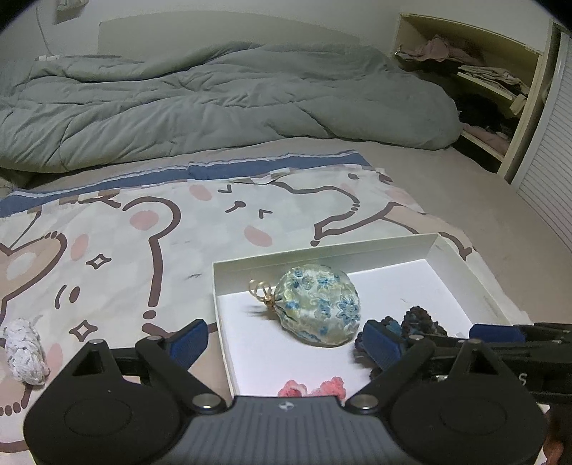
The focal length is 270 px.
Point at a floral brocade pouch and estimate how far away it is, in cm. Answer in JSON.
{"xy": [318, 308], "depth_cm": 24.9}
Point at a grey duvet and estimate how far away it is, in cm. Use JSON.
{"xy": [215, 107], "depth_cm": 55.2}
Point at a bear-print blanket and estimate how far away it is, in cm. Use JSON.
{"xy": [125, 250], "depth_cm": 29.9}
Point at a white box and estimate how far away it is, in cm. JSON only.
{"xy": [322, 256], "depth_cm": 29.4}
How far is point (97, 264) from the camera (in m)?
0.275
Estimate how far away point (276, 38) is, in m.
0.818
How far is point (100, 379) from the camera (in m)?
0.059
